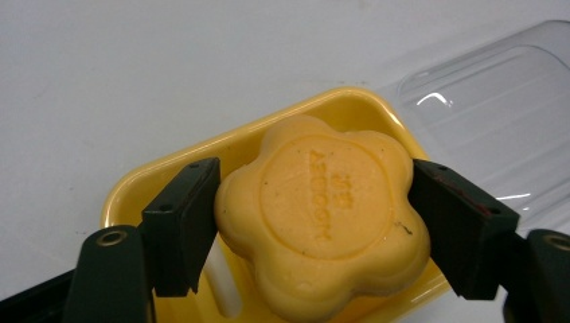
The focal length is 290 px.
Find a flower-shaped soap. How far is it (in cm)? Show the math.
Location: (317, 218)
Edges: (286, 120), (354, 294)
Apparent size = sqrt((354 - 286)^2 + (294 - 120)^2) = 187 px
True size: about 4.9 cm
Distance from the camera = focal length * true size / apparent size = 290 * 4.9 / 187 = 7.6 cm
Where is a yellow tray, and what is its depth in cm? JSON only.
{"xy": [351, 108], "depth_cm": 13.8}
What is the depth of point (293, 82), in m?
0.181
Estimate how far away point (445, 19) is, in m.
0.204
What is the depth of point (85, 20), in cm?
20.1
